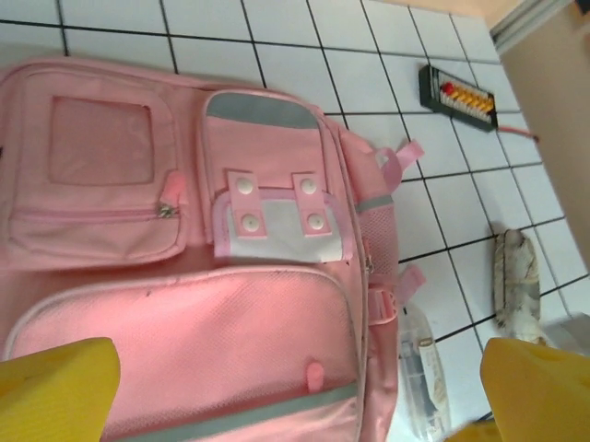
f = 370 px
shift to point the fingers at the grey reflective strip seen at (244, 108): 4.7cm left, 1.9cm up
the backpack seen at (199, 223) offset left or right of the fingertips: 7.4cm left
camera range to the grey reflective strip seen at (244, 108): 33.2cm
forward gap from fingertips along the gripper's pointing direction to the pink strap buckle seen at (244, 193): 20.3cm
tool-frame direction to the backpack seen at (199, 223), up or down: down
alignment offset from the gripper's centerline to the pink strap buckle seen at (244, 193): 4.1cm left, 3.6cm down
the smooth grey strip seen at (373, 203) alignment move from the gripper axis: 7.9cm right, 7.5cm down
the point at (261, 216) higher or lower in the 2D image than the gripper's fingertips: higher
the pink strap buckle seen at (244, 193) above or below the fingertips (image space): above
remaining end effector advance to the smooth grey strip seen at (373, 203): 27.5cm
